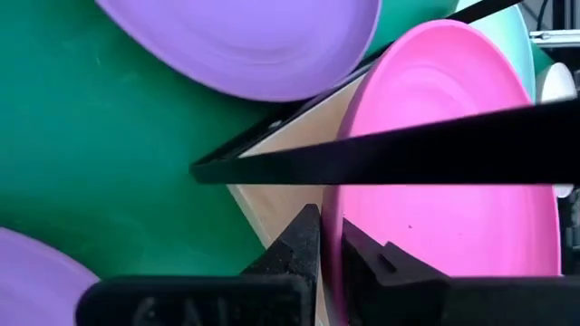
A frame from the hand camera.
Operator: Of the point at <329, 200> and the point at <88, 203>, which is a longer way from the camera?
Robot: the point at <88, 203>
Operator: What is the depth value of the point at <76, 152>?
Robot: roughly 12.3 cm
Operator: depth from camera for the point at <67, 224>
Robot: roughly 12.2 cm
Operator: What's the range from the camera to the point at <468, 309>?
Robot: roughly 3.6 cm
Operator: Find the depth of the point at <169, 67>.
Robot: roughly 14.6 cm
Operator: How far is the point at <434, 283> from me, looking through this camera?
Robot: roughly 3.8 cm
